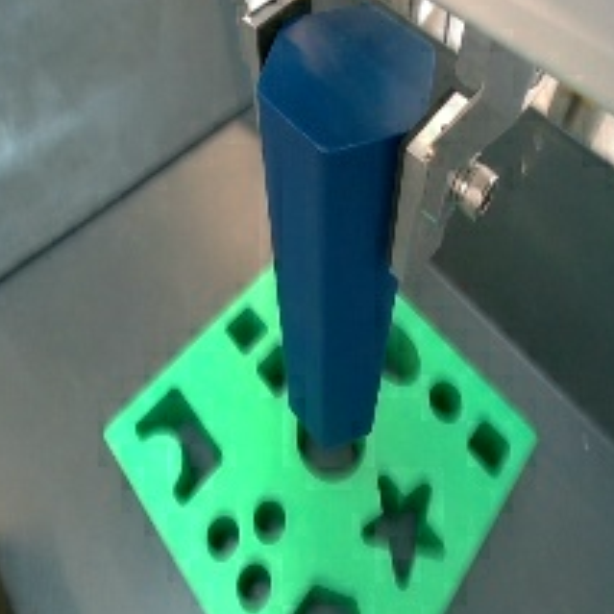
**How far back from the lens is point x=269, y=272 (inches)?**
15.6 inches.

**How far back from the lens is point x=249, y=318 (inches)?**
15.2 inches.

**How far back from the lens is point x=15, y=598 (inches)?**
13.1 inches.

